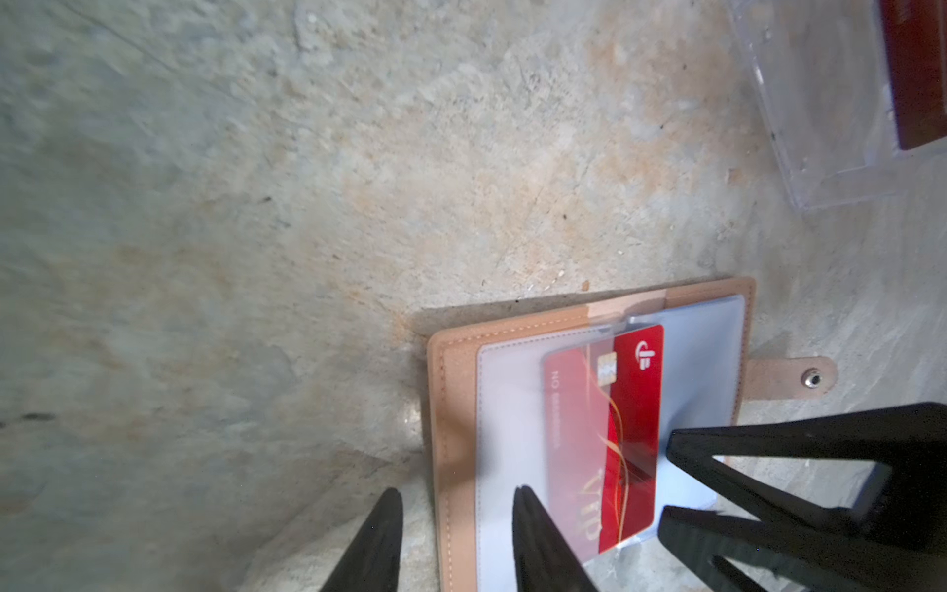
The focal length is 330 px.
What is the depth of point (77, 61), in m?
0.060
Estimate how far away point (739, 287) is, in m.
0.154
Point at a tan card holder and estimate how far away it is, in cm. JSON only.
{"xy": [771, 379], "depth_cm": 17.3}
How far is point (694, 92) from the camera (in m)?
0.123
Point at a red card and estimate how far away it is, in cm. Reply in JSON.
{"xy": [600, 420], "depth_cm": 12.2}
